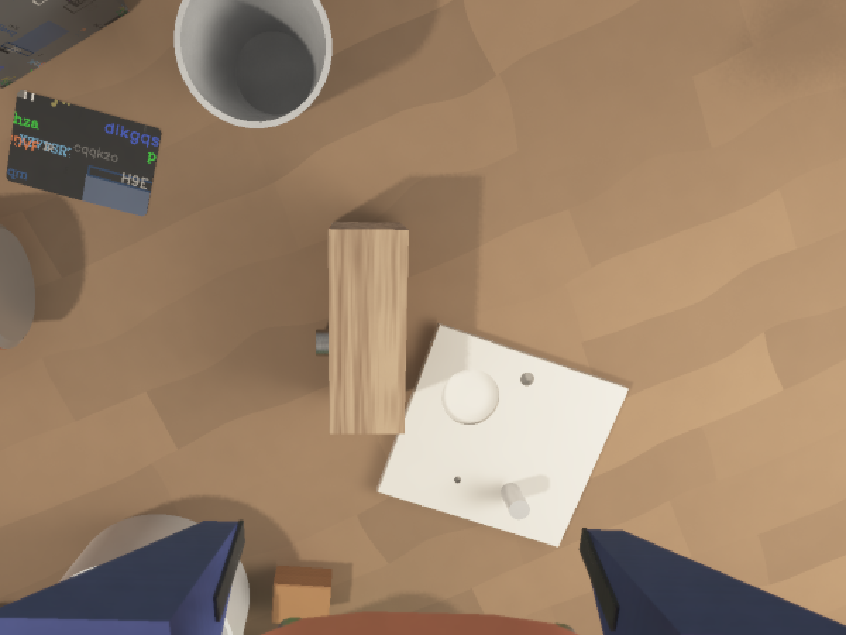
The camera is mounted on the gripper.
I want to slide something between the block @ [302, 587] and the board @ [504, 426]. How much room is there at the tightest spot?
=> ~7.0 cm.
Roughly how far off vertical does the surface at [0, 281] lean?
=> ~0 deg.
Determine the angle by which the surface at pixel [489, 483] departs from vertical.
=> ~90 deg.
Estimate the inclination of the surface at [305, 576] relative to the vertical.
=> ~0 deg.
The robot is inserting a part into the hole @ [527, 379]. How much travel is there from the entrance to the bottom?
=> ~0.6 cm.
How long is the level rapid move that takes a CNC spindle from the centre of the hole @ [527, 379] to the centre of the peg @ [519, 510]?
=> ~8.1 cm.
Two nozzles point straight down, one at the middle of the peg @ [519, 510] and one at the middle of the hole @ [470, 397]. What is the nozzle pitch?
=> ~7.4 cm.
